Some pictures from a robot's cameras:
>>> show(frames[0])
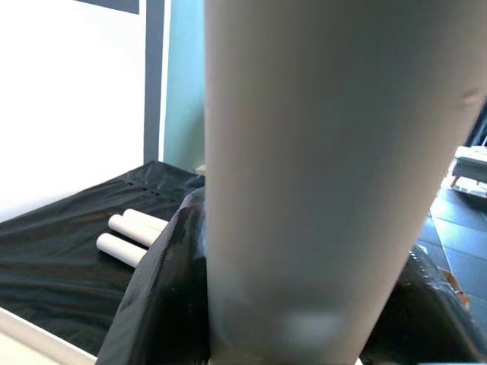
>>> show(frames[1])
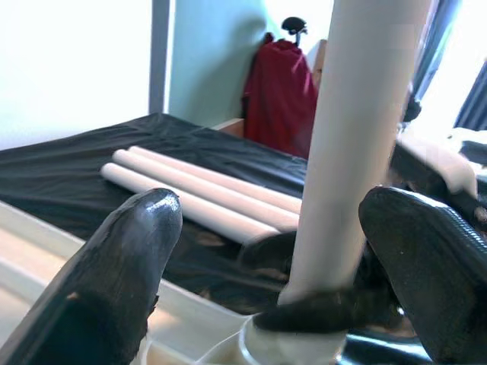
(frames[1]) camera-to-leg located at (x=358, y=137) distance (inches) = 5.0
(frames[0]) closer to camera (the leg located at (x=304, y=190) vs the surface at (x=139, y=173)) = leg located at (x=304, y=190)
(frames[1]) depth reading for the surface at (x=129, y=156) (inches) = 20.8
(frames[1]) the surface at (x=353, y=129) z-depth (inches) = 5.0
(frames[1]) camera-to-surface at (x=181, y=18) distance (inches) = 36.6
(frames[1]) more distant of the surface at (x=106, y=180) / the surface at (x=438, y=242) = surface at (x=106, y=180)
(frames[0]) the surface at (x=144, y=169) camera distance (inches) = 33.0
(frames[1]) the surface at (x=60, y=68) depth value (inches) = 25.2
